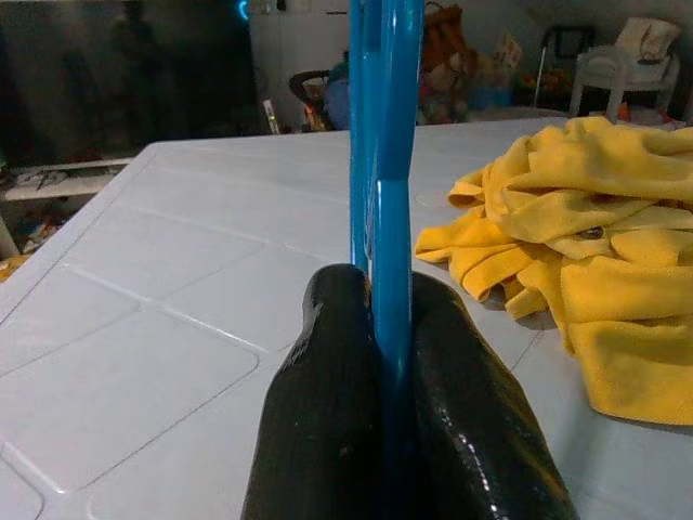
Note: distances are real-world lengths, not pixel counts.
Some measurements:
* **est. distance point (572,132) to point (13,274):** 427 mm
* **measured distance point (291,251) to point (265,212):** 96 mm
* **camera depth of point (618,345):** 205 mm
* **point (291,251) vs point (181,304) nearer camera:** point (181,304)
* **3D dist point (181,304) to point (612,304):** 253 mm
